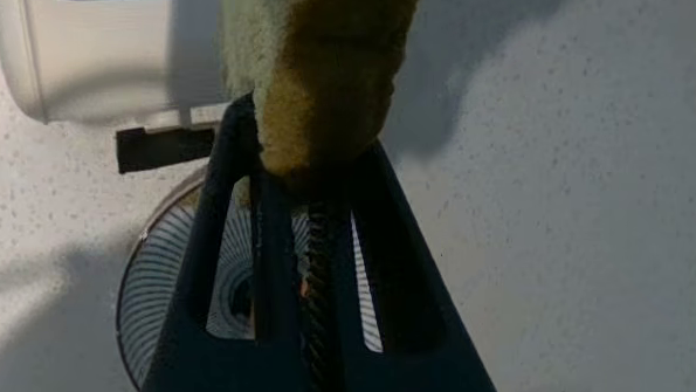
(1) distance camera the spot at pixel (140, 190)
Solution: Approx. 0.422 m.
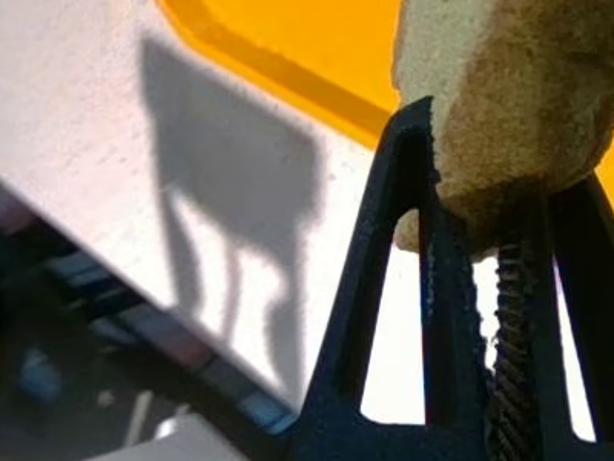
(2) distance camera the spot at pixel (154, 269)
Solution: Approx. 0.565 m.
